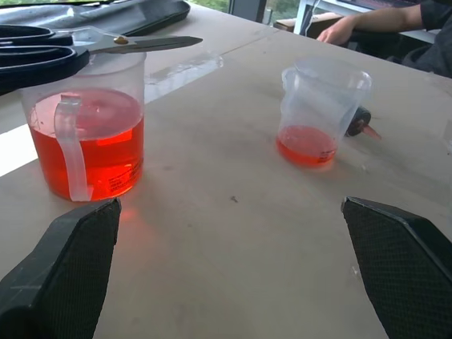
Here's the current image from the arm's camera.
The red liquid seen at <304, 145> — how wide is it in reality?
3.5 centimetres
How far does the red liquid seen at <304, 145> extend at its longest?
5.7 centimetres
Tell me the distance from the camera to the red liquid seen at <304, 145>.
29.3 centimetres
